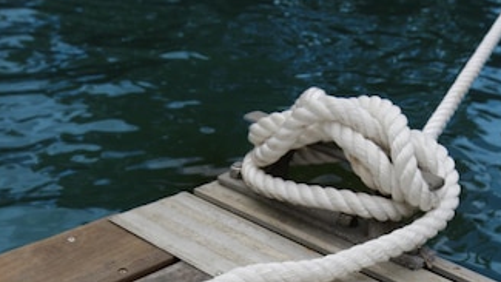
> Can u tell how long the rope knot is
0.27 metres
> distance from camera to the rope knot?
1.58 metres
